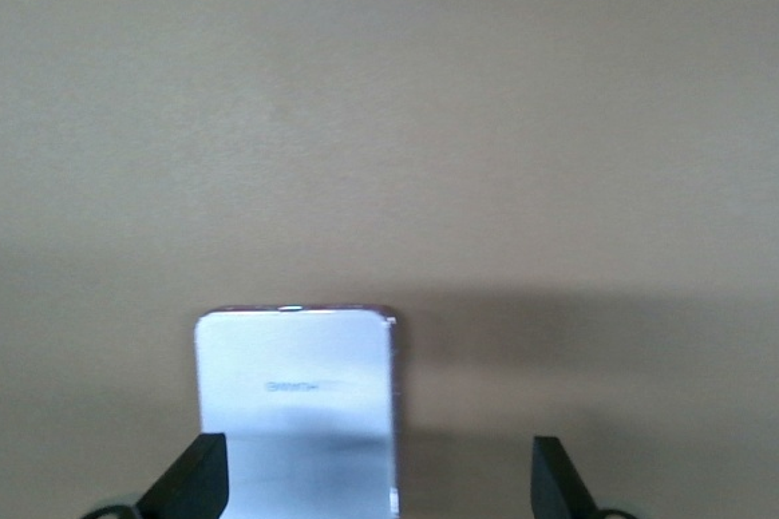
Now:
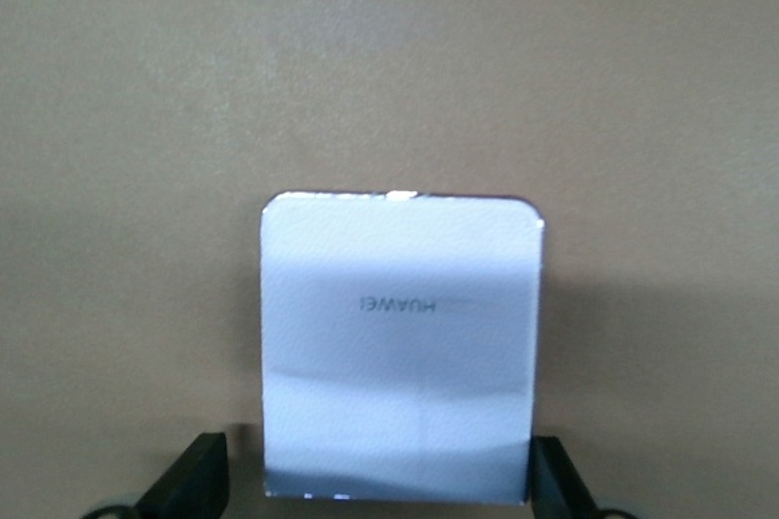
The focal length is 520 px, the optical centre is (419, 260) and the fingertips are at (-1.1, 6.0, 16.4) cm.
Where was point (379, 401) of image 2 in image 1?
[285, 453]
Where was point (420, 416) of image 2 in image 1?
[314, 463]
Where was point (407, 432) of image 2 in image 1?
[306, 475]
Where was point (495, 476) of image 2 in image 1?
[371, 505]
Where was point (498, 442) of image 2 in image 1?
[371, 480]
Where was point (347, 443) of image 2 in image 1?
[264, 484]
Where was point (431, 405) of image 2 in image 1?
[321, 455]
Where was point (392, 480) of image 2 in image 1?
[300, 509]
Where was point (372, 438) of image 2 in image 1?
[282, 480]
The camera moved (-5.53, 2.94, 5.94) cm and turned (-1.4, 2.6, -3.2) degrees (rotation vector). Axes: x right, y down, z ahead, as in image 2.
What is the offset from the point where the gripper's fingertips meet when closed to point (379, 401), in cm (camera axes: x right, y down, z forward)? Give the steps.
Match in image 1: (285, 453)
Lens distortion: small
With the camera's turn undone = (285, 453) rotated by (1.4, -2.6, 3.2) degrees = (250, 433)
Shift in x = 250 - 379 = -129 px
Pixels from centre = 250 - 419 = -169 px
Depth = (focal length · move right - pixels from centre · move ahead) / shift = (520 · (-5.53) - (-169) · 5.94) / (-129) = (-2875.6 - (-1003.86)) / (-129) = -1871.74 / (-129) = 14.5 cm
Right of the camera = (x - centre x) · depth / focal length = (379 - 419) · 14.5 / 520 = -1.1 cm
Down from the camera = (y - centre y) · depth / focal length = (401 - 260) · 14.5 / 520 = 3.9 cm
From the fingertips = (right, down, depth) - fingertips = (-1.1, 3.9, 14.5) - (-1.1, 6.0, 16.4) = (0.0, -2.1, -1.9) cm
Between the fingers? no
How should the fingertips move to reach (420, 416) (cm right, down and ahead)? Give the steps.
Match in image 1: (314, 463)
Lens distortion: small
With the camera's turn undone = (314, 463) rotated by (1.4, -2.6, 3.2) degrees = (279, 444)
Shift in x = 279 - 420 = -141 px
Pixels from centre = 279 - 419 = -140 px
Depth = (focal length · move right - pixels from centre · move ahead) / shift = (520 · (-5.53) - (-140) · 5.94) / (-141) = (-2875.6 - (-831.6)) / (-141) = -2044 / (-141) = 14.5 cm
Right of the camera = (x - centre x) · depth / focal length = (420 - 419) · 14.5 / 520 = 0.0 cm
Down from the camera = (y - centre y) · depth / focal length = (416 - 260) · 14.5 / 520 = 4.3 cm
From the fingertips = (right, down, depth) - fingertips = (0.0, 4.3, 14.5) - (-1.1, 6.0, 16.4) = (1.1, -1.7, -1.9) cm
Between the fingers? maybe
